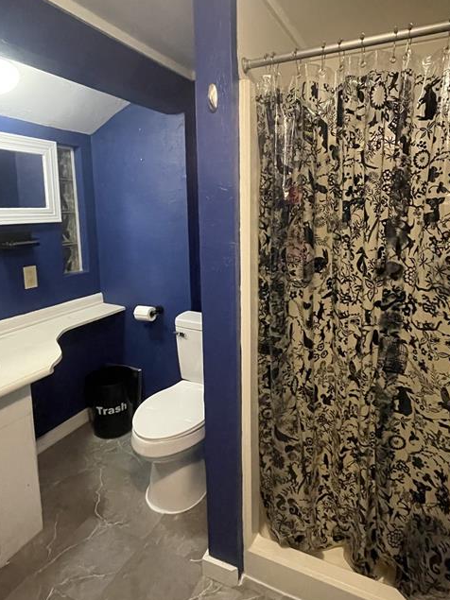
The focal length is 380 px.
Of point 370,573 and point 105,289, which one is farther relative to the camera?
point 105,289

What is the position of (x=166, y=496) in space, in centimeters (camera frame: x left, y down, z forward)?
(28, 96, 194)

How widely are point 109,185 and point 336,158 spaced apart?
173 centimetres

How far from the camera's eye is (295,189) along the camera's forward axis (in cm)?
123

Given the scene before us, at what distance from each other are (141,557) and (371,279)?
152 centimetres

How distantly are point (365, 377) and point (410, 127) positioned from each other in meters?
0.78

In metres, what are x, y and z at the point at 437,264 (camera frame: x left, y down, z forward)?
(-0.61, -0.10, 1.07)

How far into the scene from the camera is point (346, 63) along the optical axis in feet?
3.58

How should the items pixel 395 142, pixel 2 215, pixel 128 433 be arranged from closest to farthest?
pixel 395 142
pixel 2 215
pixel 128 433

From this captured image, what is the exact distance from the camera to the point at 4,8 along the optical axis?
1.24 metres

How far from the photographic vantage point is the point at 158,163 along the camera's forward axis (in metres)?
2.23

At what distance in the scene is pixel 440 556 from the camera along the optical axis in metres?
1.25

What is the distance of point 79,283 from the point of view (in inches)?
99.9

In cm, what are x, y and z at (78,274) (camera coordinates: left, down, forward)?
(96, -17, 253)

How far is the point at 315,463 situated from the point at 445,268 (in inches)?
33.0

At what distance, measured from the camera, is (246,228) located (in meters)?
1.28

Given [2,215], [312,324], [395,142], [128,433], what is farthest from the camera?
[128,433]

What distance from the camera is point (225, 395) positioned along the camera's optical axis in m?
1.42

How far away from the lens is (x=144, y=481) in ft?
7.03

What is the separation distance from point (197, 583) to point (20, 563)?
0.76 meters

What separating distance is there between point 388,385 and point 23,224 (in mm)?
2009

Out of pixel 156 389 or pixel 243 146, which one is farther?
pixel 156 389

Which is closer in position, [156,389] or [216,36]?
[216,36]
